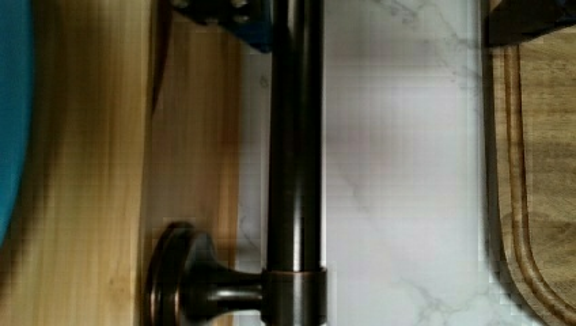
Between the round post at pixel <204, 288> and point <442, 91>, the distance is 17.5 centimetres.
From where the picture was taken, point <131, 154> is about 12.2 centimetres away.
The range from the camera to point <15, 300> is 11.9 centimetres.
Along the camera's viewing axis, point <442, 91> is 24.6 centimetres out.
